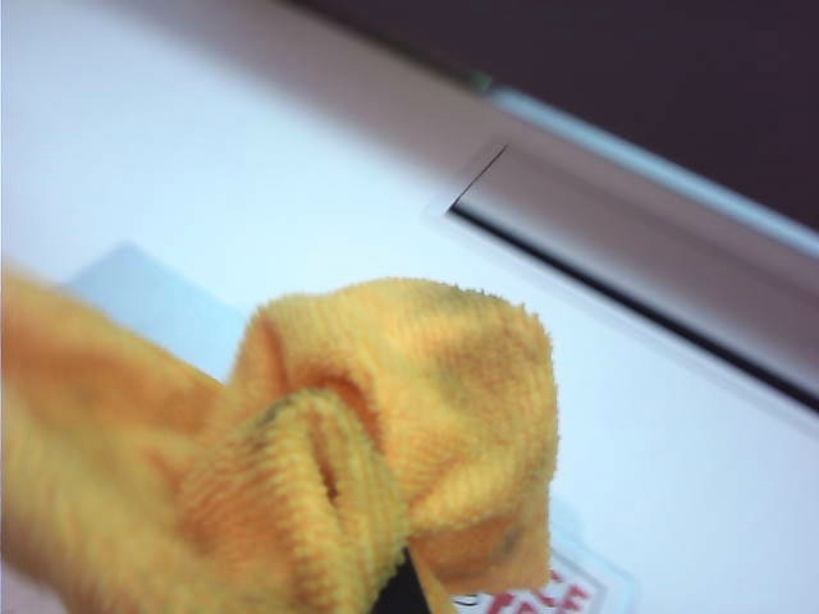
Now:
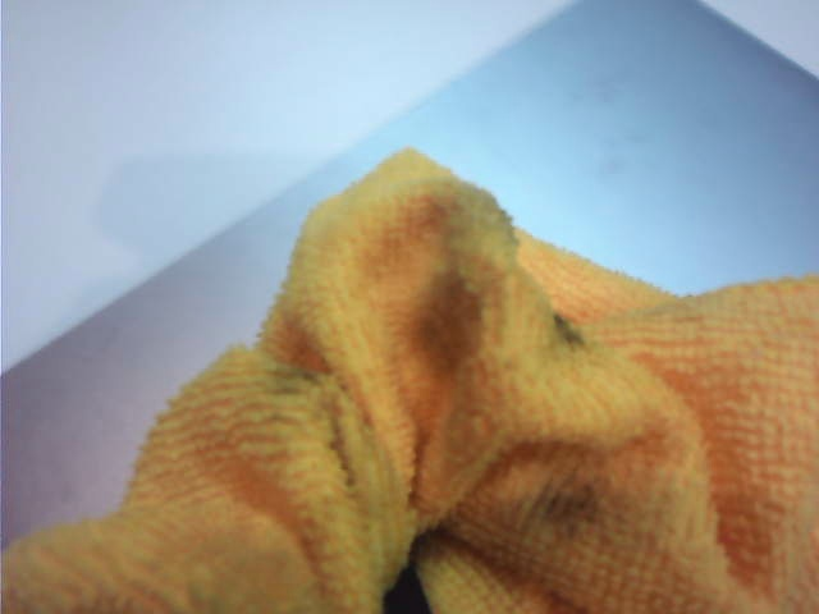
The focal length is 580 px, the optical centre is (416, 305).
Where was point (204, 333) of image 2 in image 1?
out of view
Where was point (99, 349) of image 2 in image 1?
out of view
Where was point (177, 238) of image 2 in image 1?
out of view
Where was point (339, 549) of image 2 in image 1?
moved
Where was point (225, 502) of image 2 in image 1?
out of view
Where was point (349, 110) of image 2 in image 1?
out of view
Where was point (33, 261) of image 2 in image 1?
out of view
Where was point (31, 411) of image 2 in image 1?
out of view
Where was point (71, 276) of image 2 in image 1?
out of view
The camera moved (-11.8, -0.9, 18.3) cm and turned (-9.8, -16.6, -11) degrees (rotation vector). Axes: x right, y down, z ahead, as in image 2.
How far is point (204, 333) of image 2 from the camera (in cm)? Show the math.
Match in image 1: out of view, so can't triangulate
Depth ~ 12.8 cm
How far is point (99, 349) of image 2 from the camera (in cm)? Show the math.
Match in image 1: out of view, so can't triangulate
Depth ~ 12.8 cm
